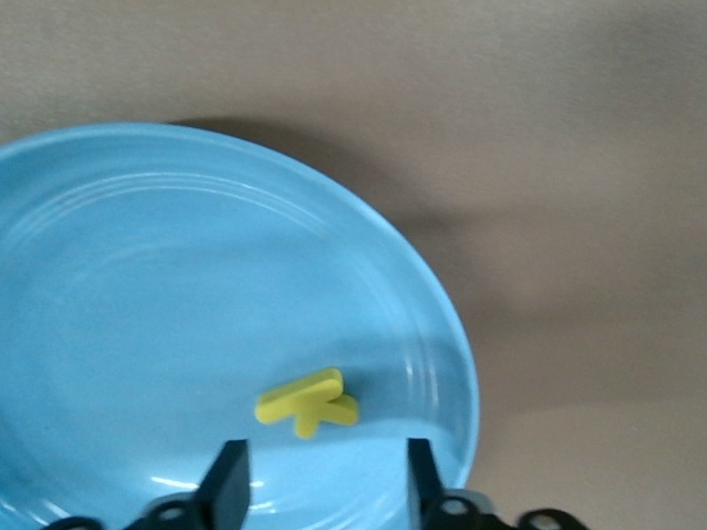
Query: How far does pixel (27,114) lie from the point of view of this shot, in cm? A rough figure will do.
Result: approximately 15 cm
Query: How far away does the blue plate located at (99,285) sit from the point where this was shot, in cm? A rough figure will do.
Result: approximately 17 cm
